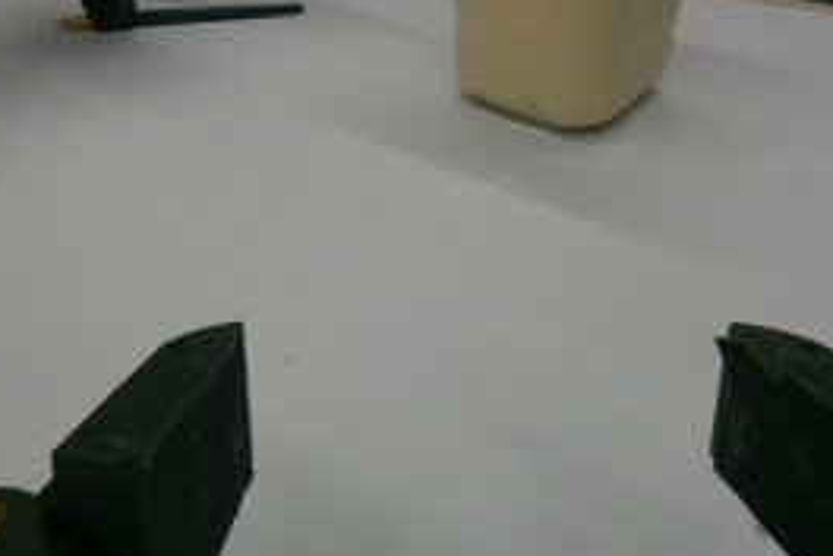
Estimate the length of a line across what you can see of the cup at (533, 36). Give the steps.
Actual size ~ 9.7 cm
Edges: (455, 36), (673, 36)
Size in the image = 673 - 455 = 218 px
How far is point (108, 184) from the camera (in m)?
0.286
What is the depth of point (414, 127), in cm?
31.6
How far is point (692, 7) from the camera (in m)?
0.416
